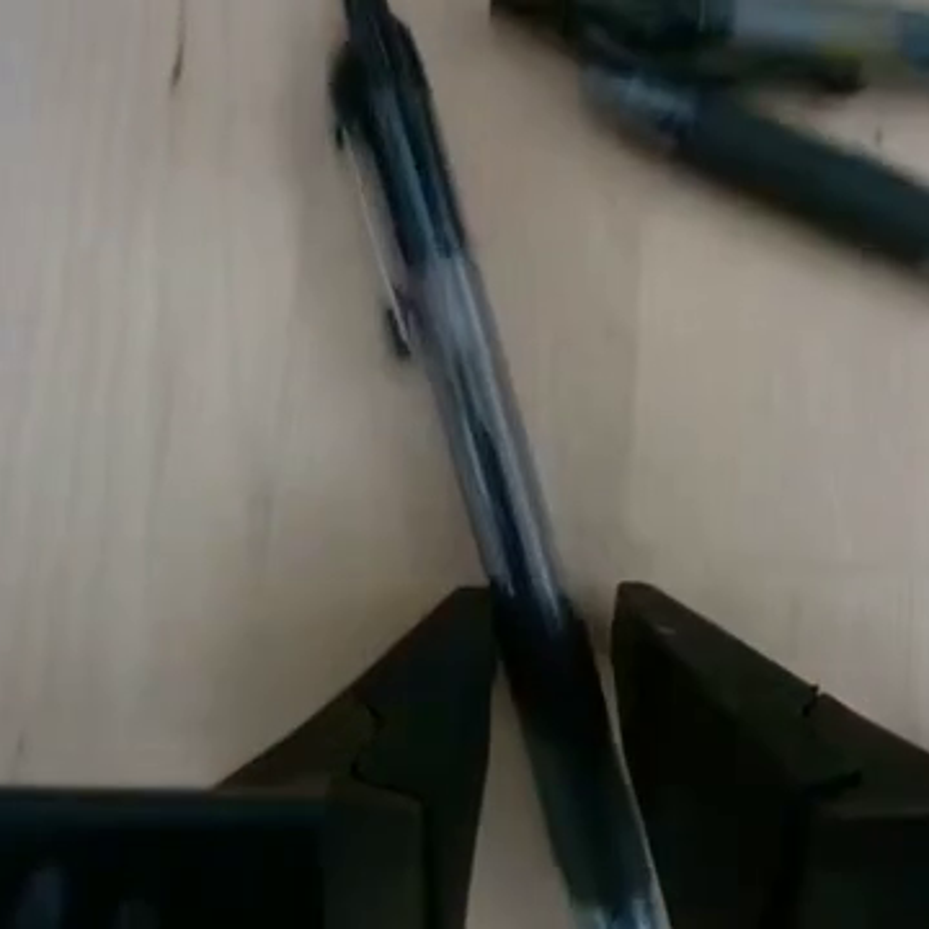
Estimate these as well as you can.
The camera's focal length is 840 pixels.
Operator: In the wrist view, how should the gripper be shifted to sit in line with the black clip pen seen at (439,313)?
[1] 0.5 inches left, 1.6 inches down
[2] 0.5 inches left, 1.6 inches up
Robot: 2
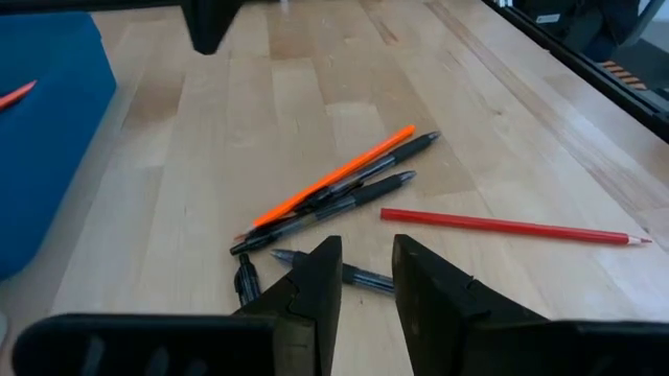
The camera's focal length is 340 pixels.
Operator: In the wrist view, how should the gripper be shifted to sit in line with the blue bin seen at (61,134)?
[1] 8.3 inches left, 0.4 inches up
[2] 8.3 inches right, 0.4 inches up
Robot: 1
